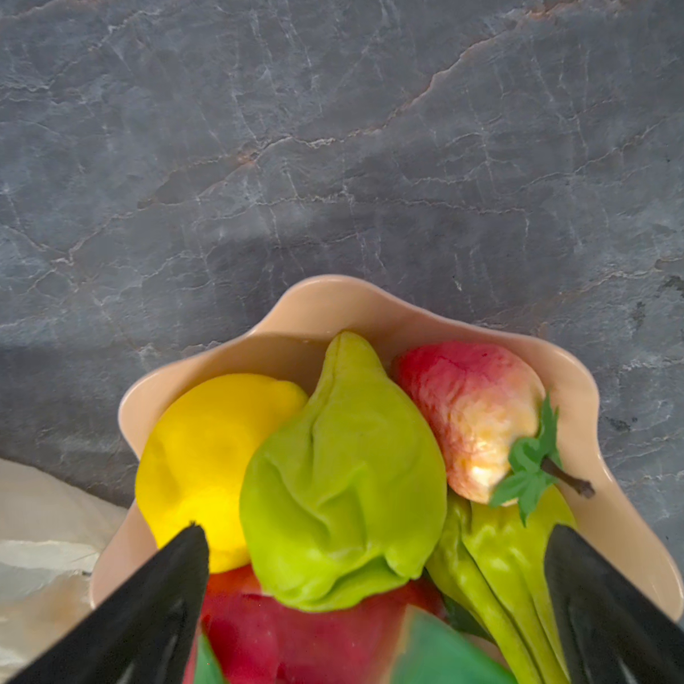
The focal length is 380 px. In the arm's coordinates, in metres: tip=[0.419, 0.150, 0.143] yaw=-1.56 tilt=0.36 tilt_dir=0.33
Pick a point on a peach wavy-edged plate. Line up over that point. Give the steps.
Peach wavy-edged plate: pixel (314, 297)
Spot straight below the gripper: (371, 547)
Gap right in the image ≈ -0.030 m
Gap up in the image ≈ 0.055 m
Image right, in the arm's axes = (cos(yaw), sin(yaw)) = (cos(-1.56), sin(-1.56)) = (0.011, -1.000)
Image up, in the arm's axes = (-sin(yaw), cos(yaw)) = (1.000, 0.011)
Move = gap right × image right + gap up × image up = -0.030 × (0.011, -1.000) + 0.055 × (1.000, 0.011) = (0.055, 0.031) m
Goal = tip + move = (0.419, 0.150) + (0.055, 0.031) = (0.474, 0.181) m
Distance to move = √(0.055² + 0.031²) = 0.063 m
Lined up to begin with (within 0.02 m)? 0.063 ≥ 0.02, so no
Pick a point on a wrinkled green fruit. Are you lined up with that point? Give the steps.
Wrinkled green fruit: pixel (342, 509)
Spot straight below the gripper: (371, 547)
Gap right in the image ≈ -0.008 m
Gap up in the image ≈ 0.008 m
Image right, in the arm's axes = (cos(yaw), sin(yaw)) = (cos(-1.56), sin(-1.56)) = (0.011, -1.000)
Image up, in the arm's axes = (-sin(yaw), cos(yaw)) = (1.000, 0.011)
Move = gap right × image right + gap up × image up = -0.008 × (0.011, -1.000) + 0.008 × (1.000, 0.011) = (0.008, 0.008) m
Goal = tip + move = (0.419, 0.150) + (0.008, 0.008) = (0.427, 0.158) m
Distance to move = √(0.008² + 0.008²) = 0.011 m
Lined up (within 0.02 m)? 0.011 < 0.02, so yes
